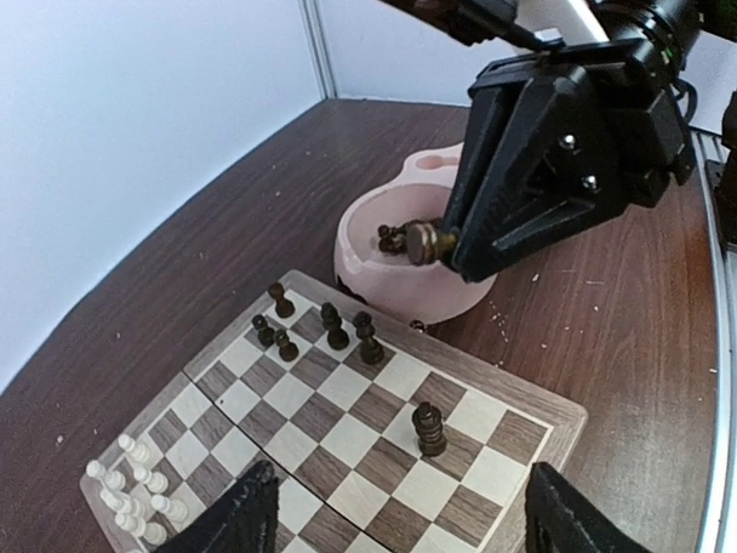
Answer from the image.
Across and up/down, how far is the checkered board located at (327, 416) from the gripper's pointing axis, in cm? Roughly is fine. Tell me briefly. You'd move 5 centimeters left and 11 centimeters down.
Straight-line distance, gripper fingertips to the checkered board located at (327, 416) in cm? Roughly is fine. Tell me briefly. I'd put it at 19 centimeters.
